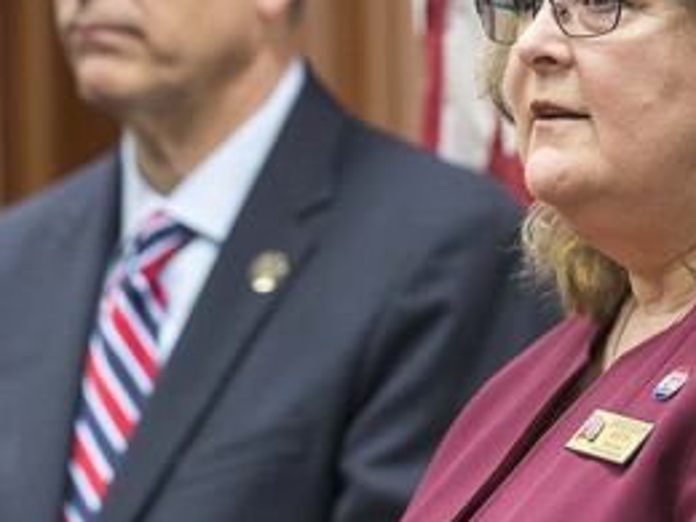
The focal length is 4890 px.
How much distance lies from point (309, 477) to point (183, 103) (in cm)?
86

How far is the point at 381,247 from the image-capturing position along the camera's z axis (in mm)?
5925

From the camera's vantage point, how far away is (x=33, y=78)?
8.82m

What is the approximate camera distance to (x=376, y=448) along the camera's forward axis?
565 centimetres

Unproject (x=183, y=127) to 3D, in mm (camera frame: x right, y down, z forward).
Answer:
(-216, -175, 6424)

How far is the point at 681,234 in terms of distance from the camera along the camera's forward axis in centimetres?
419

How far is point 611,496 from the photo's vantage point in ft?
12.5

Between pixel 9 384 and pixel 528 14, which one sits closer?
pixel 528 14

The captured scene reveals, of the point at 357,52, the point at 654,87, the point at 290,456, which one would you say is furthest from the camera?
the point at 357,52

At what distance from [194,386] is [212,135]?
641 millimetres

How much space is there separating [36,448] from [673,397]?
2.32 meters

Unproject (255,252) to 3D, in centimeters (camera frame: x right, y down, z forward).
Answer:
(-11, -1, 604)

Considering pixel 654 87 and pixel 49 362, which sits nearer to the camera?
pixel 654 87

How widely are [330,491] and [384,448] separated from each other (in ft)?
0.39

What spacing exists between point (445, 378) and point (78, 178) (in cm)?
116

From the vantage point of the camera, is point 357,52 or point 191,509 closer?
point 191,509

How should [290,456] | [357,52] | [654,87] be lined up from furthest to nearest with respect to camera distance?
1. [357,52]
2. [290,456]
3. [654,87]

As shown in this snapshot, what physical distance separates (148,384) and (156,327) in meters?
0.11

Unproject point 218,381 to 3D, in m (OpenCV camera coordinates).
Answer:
(-0.16, 0.14, 5.85)

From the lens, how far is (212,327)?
19.5 feet

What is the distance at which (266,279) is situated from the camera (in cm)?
597

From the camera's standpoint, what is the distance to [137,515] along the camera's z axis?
5764 mm

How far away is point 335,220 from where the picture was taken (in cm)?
605
